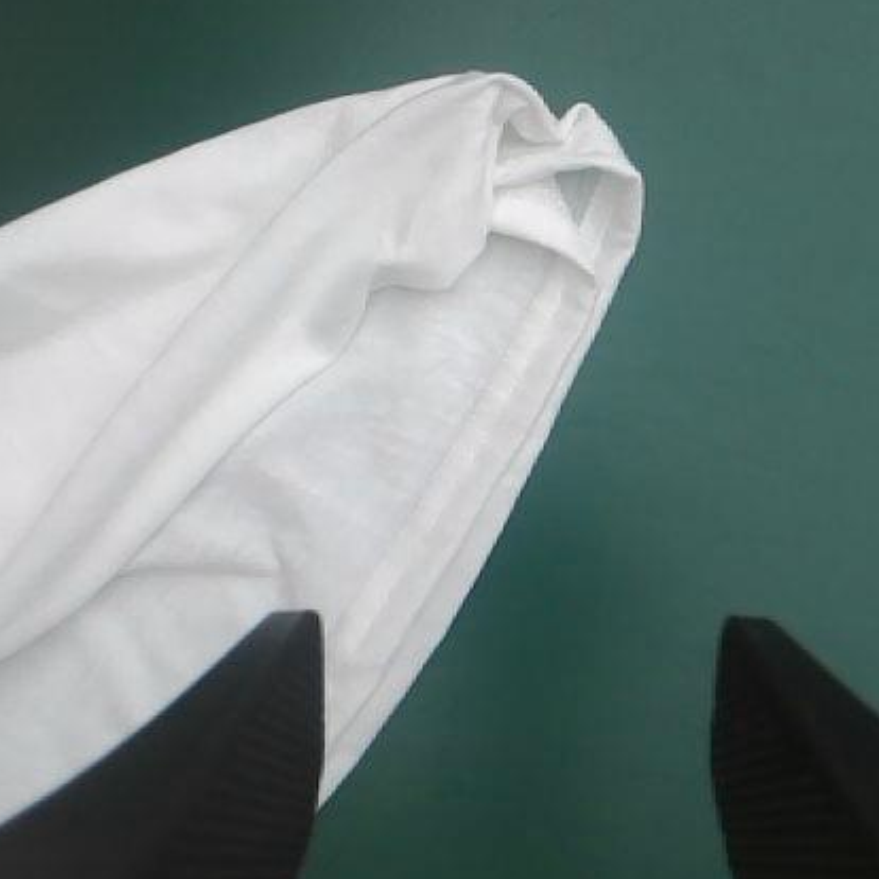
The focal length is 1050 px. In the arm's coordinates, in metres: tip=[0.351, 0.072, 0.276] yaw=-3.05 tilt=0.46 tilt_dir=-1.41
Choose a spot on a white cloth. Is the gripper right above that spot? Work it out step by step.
White cloth: pixel (251, 378)
Spot straight below the gripper: (530, 582)
Offset right in the picture ≈ -0.083 m
Offset up in the picture ≈ 0.059 m
Picture right, in the arm's axes = (cos(yaw), sin(yaw)) = (cos(-3.05), sin(-3.05)) = (-0.996, -0.091)
Picture up, in the arm's axes = (-sin(yaw), cos(yaw)) = (0.091, -0.996)
Move = offset right × picture right + offset up × picture up = -0.083 × (-0.996, -0.091) + 0.059 × (0.091, -0.996) = (0.088, -0.051) m
New position = tip + move = (0.351, 0.072) + (0.088, -0.051) = (0.439, 0.021) m
Length of the move = √(0.088² + (-0.051)²) = 0.102 m
Lined up (within 0.02 m)? 0.102 ≥ 0.02, so no
